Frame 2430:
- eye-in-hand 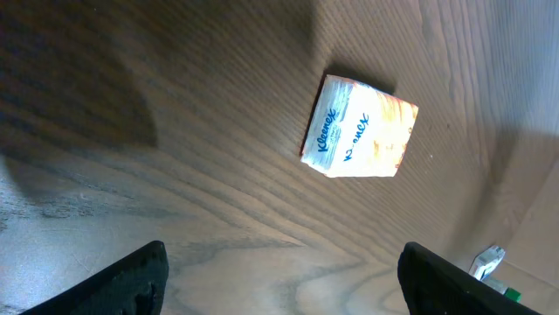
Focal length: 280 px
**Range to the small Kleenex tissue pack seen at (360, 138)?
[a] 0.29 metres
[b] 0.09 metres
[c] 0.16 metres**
c

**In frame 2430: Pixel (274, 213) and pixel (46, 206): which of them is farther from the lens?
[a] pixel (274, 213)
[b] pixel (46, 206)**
a

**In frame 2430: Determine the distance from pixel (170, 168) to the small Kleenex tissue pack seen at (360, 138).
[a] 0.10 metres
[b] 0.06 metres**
a

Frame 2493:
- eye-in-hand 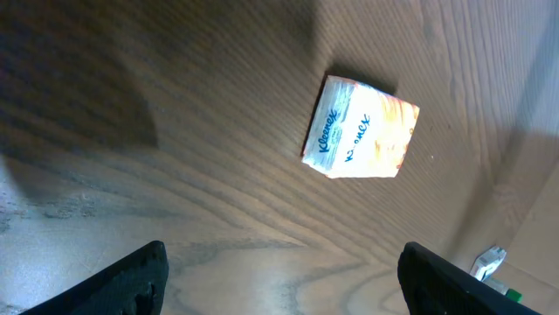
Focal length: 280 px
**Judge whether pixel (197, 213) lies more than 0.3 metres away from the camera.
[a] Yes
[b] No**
b

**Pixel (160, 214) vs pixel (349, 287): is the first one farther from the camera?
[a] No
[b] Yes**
a

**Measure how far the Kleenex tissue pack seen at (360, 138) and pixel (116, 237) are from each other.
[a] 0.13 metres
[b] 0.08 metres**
a

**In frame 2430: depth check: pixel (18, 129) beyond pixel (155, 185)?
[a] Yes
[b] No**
b

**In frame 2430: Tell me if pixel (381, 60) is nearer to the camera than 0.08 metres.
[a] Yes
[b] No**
b

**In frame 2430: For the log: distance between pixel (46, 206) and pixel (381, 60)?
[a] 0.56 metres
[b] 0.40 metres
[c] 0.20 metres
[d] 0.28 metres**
c

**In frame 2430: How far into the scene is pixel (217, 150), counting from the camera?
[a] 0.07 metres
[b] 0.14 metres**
b

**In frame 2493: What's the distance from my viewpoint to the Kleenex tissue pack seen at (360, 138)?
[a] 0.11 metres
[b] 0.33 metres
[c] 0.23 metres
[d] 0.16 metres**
d

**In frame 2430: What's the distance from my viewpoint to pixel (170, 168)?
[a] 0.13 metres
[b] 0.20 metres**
a

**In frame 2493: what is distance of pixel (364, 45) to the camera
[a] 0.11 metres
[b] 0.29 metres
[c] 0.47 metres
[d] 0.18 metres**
d

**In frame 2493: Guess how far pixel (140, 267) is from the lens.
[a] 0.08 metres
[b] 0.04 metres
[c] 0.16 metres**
a

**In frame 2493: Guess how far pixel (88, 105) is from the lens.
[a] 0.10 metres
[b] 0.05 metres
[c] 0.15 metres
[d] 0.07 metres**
a

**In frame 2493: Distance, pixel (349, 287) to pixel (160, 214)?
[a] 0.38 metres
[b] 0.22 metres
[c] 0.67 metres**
b

